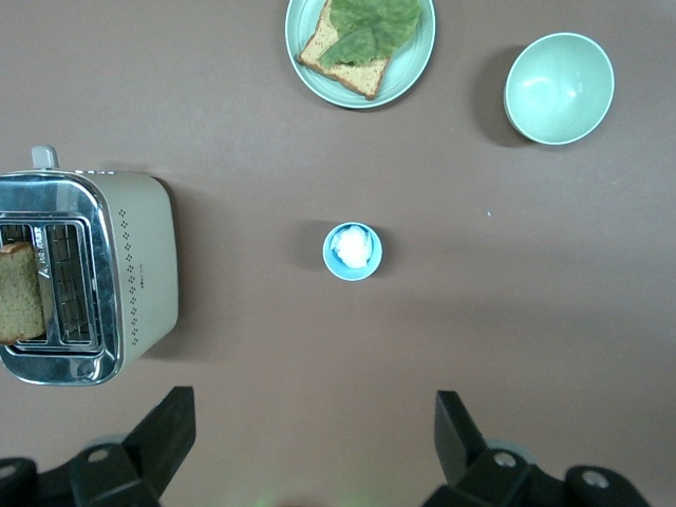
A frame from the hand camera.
depth at the surface at 295,170 - 0.597 m
depth at the surface at 660,214 - 0.587 m
depth at the surface at 245,81 - 0.577 m
depth at the surface at 437,173 - 0.590 m
depth at the surface at 386,402 - 0.654 m
depth at the surface at 500,213 - 0.596 m
